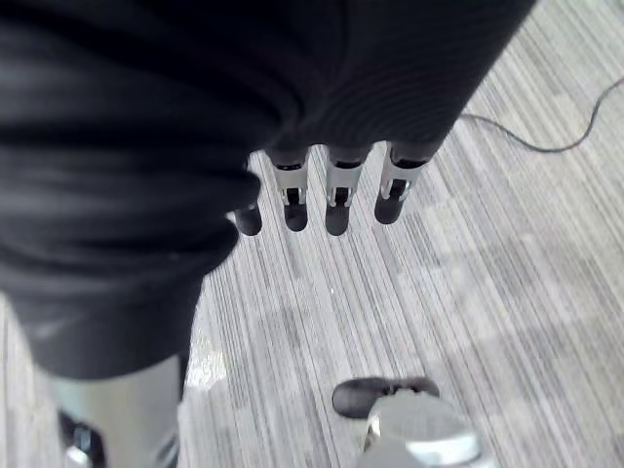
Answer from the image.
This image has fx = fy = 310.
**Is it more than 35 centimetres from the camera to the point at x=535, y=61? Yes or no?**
Yes

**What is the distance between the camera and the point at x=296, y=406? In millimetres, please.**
589 millimetres

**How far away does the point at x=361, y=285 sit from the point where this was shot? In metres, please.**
0.629 metres

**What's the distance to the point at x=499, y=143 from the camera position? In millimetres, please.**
667 millimetres

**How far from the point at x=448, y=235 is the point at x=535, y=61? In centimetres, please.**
47.7 centimetres

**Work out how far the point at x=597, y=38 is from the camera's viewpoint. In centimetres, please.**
70.1 centimetres

